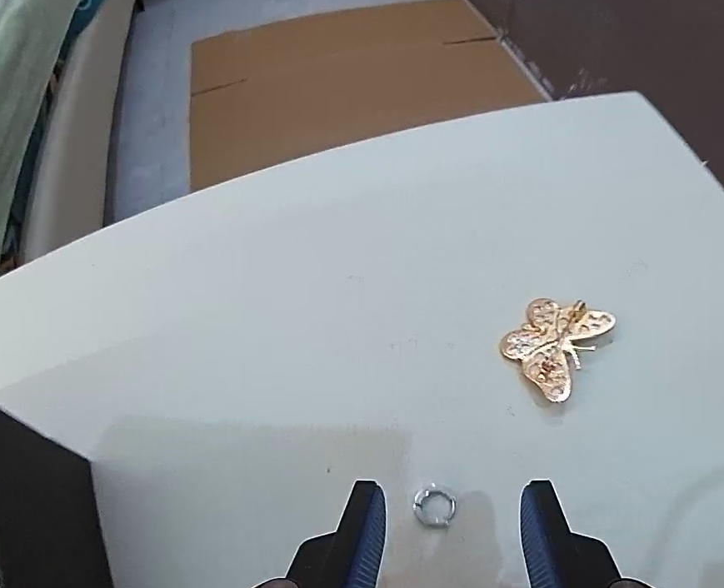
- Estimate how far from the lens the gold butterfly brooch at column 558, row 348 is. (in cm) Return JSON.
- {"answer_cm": 16.1}
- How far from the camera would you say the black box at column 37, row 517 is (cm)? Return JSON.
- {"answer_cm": 10.9}
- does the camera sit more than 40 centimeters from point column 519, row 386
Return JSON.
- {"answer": false}
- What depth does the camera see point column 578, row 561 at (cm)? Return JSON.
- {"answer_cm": 7.6}
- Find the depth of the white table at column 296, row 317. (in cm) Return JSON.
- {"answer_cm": 17.7}
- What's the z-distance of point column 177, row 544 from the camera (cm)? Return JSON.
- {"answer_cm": 13.9}
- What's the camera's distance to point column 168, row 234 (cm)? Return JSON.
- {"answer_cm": 20.1}
